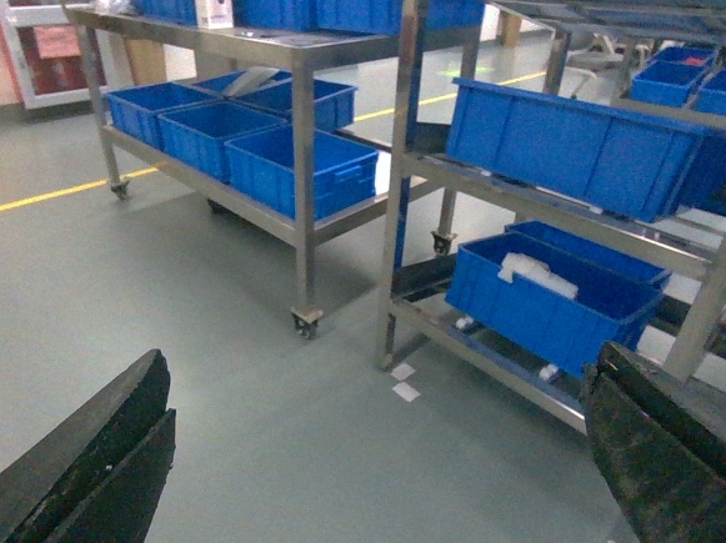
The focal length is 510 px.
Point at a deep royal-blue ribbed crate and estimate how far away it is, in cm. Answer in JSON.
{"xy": [564, 330], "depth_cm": 114.0}
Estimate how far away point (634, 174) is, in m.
0.871
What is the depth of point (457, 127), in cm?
110.0
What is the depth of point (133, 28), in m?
1.811
